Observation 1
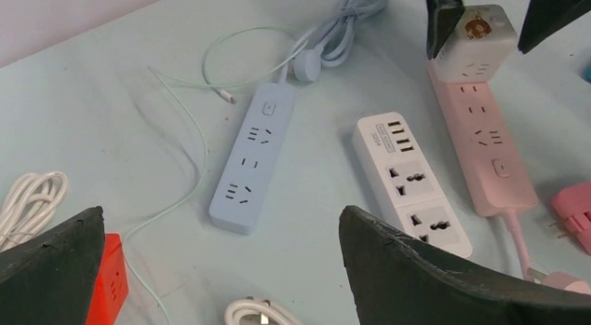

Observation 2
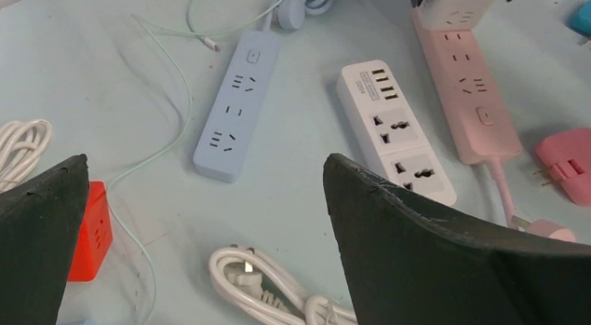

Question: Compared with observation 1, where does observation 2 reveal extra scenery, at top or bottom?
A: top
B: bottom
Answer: B

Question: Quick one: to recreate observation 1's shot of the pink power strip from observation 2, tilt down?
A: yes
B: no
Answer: B

